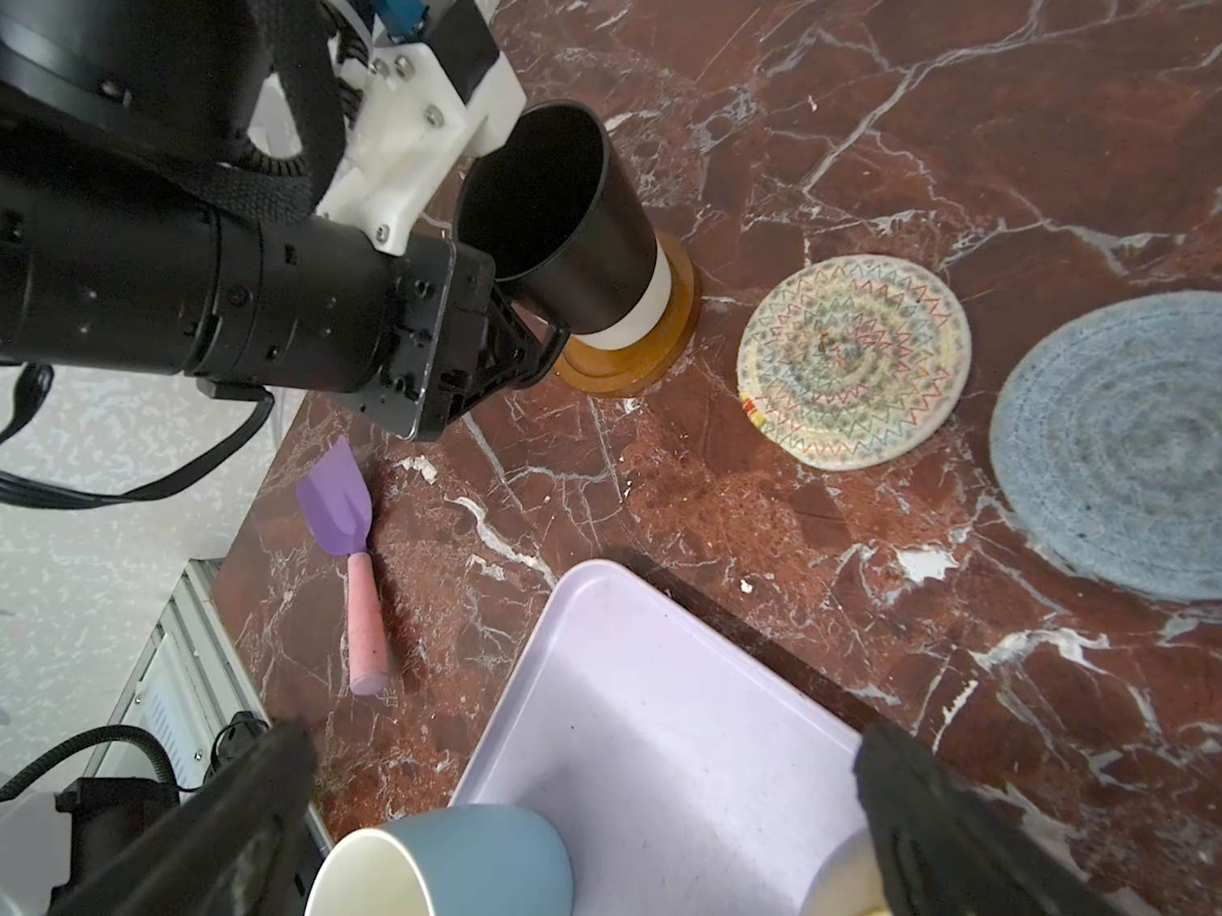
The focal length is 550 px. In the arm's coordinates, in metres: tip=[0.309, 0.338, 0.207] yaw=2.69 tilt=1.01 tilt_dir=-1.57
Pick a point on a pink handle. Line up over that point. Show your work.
Pink handle: at (358, 549)
Spot straight below the gripper: (813, 703)
Offset right in the image ≈ -0.331 m
Offset up in the image ≈ 0.100 m
Image right, in the arm's axes = (cos(yaw), sin(yaw)) = (cos(2.69), sin(2.69)) = (-0.900, 0.436)
Image up, in the arm's axes = (-sin(yaw), cos(yaw)) = (-0.436, -0.900)
Move = offset right · image right + offset up · image up = -0.331 · (-0.900, 0.436) + 0.100 · (-0.436, -0.900) = (0.254, -0.234) m
Goal = tip + move = (0.309, 0.338) + (0.254, -0.234) = (0.563, 0.104) m
Distance to move = √(0.254² + (-0.234)²) = 0.345 m
Lined up before the move (within 0.02 m)? 0.345 ≥ 0.02, so no
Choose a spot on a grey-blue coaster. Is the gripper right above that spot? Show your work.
Grey-blue coaster: at (1184, 447)
Spot straight below the gripper: (813, 703)
Offset right in the image ≈ 0.141 m
Offset up in the image ≈ 0.081 m
Image right, in the arm's axes = (cos(yaw), sin(yaw)) = (cos(2.69), sin(2.69)) = (-0.900, 0.436)
Image up, in the arm's axes = (-sin(yaw), cos(yaw)) = (-0.436, -0.900)
Move = offset right · image right + offset up · image up = 0.141 · (-0.900, 0.436) + 0.081 · (-0.436, -0.900) = (-0.162, -0.011) m
Goal = tip + move = (0.309, 0.338) + (-0.162, -0.011) = (0.147, 0.327) m
Distance to move = √((-0.162)² + (-0.011)²) = 0.162 m
Lined up (within 0.02 m)? 0.162 ≥ 0.02, so no
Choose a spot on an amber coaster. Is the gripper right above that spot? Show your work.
Amber coaster: at (632, 354)
Spot straight below the gripper: (813, 703)
Offset right in the image ≈ -0.075 m
Offset up in the image ≈ 0.182 m
Image right, in the arm's axes = (cos(yaw), sin(yaw)) = (cos(2.69), sin(2.69)) = (-0.900, 0.436)
Image up, in the arm's axes = (-sin(yaw), cos(yaw)) = (-0.436, -0.900)
Move = offset right · image right + offset up · image up = -0.075 · (-0.900, 0.436) + 0.182 · (-0.436, -0.900) = (-0.012, -0.197) m
Goal = tip + move = (0.309, 0.338) + (-0.012, -0.197) = (0.297, 0.141) m
Distance to move = √((-0.012)² + (-0.197)²) = 0.197 m
Lined up (within 0.02 m)? 0.197 ≥ 0.02, so no
